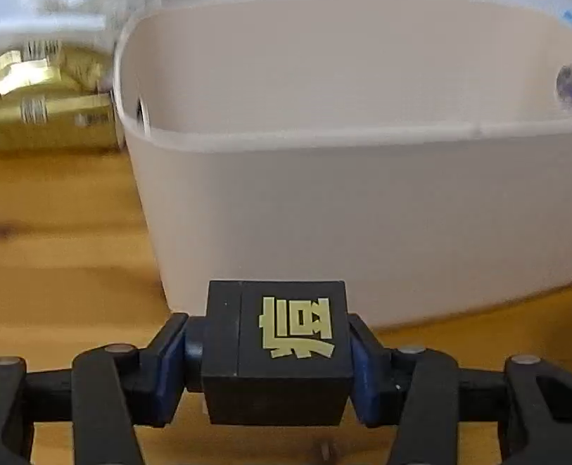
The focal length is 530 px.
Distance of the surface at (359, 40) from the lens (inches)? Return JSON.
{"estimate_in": 13.8}
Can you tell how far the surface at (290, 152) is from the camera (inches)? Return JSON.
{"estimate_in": 6.5}
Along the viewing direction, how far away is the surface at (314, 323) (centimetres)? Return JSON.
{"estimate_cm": 13.7}
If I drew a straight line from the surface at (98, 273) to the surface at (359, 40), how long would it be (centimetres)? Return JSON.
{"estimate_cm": 23.4}
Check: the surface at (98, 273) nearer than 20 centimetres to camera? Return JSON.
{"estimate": false}
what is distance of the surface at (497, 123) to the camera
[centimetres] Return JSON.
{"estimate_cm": 39.9}
